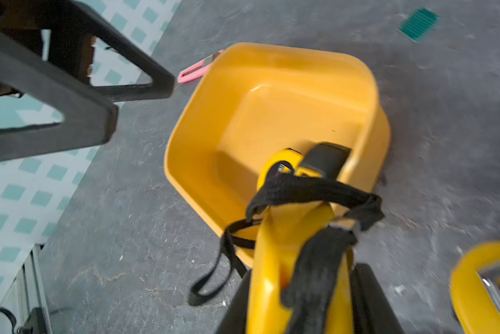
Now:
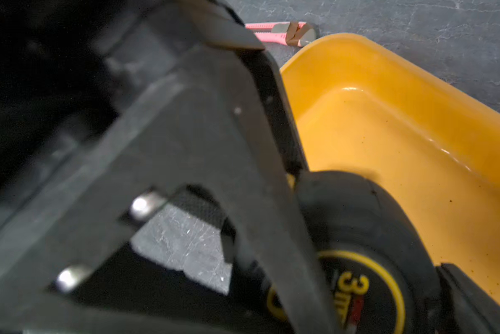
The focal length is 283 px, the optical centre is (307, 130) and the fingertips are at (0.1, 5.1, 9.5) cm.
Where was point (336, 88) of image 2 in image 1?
[248, 91]
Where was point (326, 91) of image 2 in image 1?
[242, 96]
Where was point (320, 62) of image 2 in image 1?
[226, 73]
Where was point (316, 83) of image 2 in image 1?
[230, 92]
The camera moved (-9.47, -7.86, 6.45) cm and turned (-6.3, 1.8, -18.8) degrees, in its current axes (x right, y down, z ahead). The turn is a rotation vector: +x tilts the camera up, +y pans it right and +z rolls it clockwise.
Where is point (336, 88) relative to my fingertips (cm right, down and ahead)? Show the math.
Same point in image 1: (248, 91)
Lens distortion: small
With the camera's turn undone = (248, 91) rotated by (6.3, -1.8, 18.8) degrees = (259, 40)
Disparity in x = 259 - 336 = -77 px
Pixels from centre = 259 - 307 = -48 px
Depth = (focal length × move right - pixels from centre × move ahead) / disparity = (283 × (-9.47) - (-48) × 6.45) / (-77) = (-2680.01 - (-309.6)) / (-77) = -2370.41 / (-77) = 30.8 cm
Right of the camera ≈ 3.2 cm
Down from the camera ≈ -4.2 cm
Offset = (right, down, depth) - fingertips = (3.2, -4.2, 30.8) - (0.1, 5.1, 9.5) = (3.1, -9.3, 21.3) cm
Between the fingers? no
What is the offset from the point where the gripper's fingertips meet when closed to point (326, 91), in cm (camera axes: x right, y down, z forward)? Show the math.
Same point in image 1: (242, 96)
Lens distortion: small
With the camera's turn undone = (242, 96) rotated by (6.3, -1.8, 18.8) degrees = (251, 43)
Disparity in x = 251 - 326 = -75 px
Pixels from centre = 251 - 307 = -56 px
Depth = (focal length × move right - pixels from centre × move ahead) / disparity = (283 × (-9.47) - (-56) × 6.45) / (-75) = (-2680.01 - (-361.2)) / (-75) = -2318.81 / (-75) = 30.9 cm
Right of the camera ≈ 2.1 cm
Down from the camera ≈ -3.9 cm
Offset = (right, down, depth) - fingertips = (2.1, -3.9, 30.9) - (0.1, 5.1, 9.5) = (2.0, -9.0, 21.4) cm
Between the fingers? no
